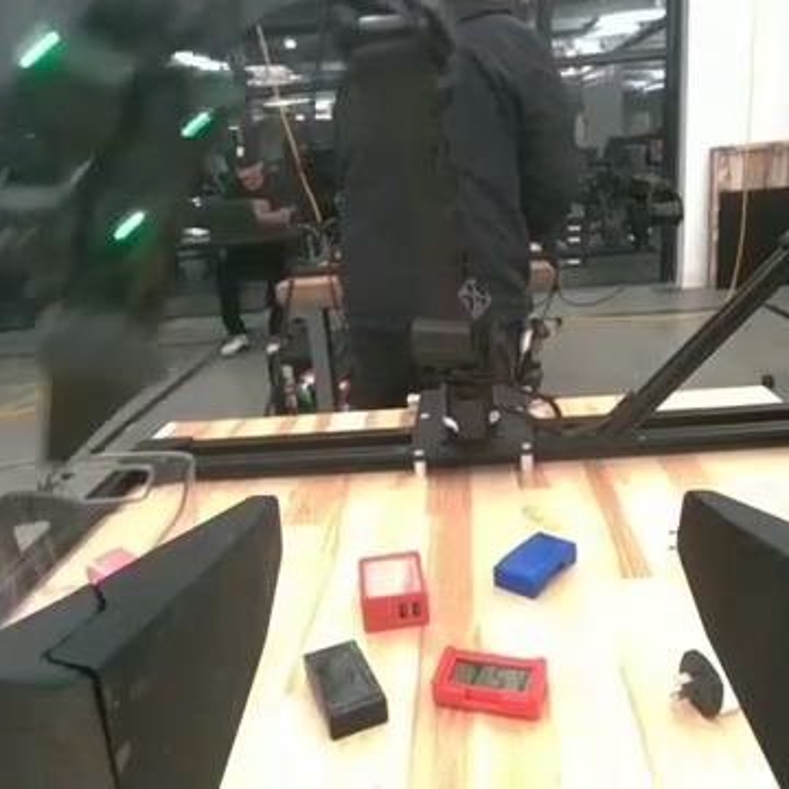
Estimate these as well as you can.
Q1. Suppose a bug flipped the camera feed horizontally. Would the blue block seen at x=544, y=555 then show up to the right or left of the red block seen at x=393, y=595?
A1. left

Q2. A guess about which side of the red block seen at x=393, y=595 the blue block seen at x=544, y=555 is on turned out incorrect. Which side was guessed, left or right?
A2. left

